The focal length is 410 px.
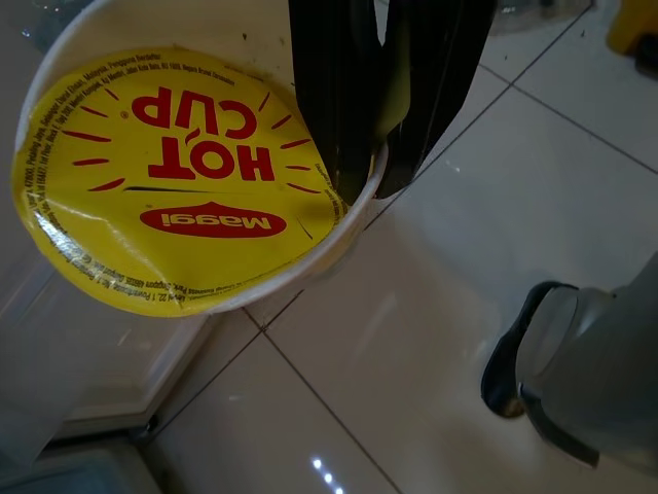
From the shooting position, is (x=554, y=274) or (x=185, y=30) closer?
(x=185, y=30)

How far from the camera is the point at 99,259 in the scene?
0.308 ft

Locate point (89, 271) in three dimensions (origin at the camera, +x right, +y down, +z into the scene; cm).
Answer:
(-5.4, 0.4, 9.2)

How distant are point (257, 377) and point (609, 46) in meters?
0.80

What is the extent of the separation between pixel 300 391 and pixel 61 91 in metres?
0.62

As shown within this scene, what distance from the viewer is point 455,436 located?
0.58 m

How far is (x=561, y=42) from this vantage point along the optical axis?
2.260 ft

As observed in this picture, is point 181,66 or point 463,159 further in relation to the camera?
point 463,159

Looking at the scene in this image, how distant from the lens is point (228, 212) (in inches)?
4.73

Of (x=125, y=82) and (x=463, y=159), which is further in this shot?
(x=463, y=159)

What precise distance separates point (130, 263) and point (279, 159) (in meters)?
0.06

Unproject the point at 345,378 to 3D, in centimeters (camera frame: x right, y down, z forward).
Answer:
(2.5, 19.7, 64.7)

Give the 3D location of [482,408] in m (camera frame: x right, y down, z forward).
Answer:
(0.219, 0.221, 0.584)

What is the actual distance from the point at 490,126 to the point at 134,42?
66.9cm

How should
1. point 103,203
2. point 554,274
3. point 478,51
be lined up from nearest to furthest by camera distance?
1. point 478,51
2. point 103,203
3. point 554,274

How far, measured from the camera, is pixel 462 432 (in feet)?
1.92

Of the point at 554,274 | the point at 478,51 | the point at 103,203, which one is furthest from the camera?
the point at 554,274

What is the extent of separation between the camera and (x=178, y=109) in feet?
0.41

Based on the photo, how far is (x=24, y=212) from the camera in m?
0.10

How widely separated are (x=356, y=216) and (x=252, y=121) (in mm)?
68

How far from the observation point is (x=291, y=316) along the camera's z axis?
699mm

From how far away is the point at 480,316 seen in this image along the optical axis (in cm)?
61.5

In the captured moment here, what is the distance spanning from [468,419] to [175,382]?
1.503ft
